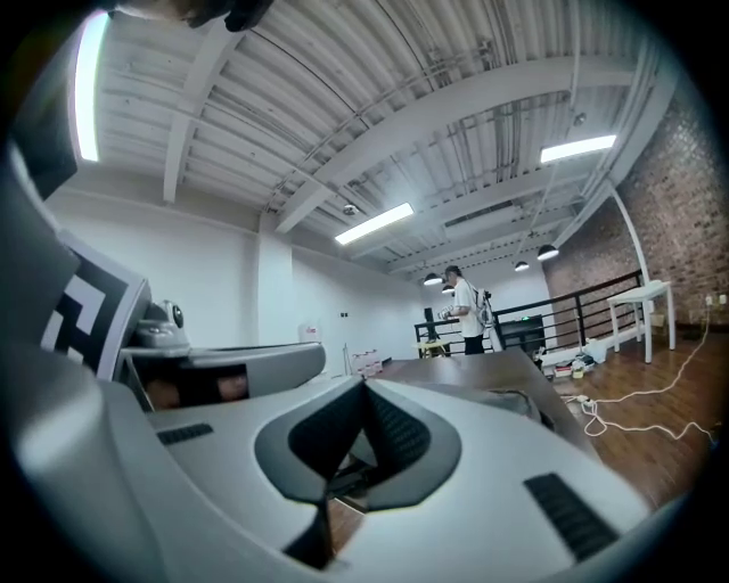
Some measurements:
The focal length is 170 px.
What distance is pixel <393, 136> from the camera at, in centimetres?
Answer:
Somewhere near 128 centimetres.
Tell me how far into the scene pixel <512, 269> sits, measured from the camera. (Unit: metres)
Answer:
Estimated at 4.56 metres.
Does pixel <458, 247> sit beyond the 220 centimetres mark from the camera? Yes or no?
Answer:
yes
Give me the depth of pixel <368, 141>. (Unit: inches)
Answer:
It's roughly 57 inches from the lens.
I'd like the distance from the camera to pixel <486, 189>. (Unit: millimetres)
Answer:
Approximately 2415 millimetres.
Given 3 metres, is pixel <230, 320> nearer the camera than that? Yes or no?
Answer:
yes
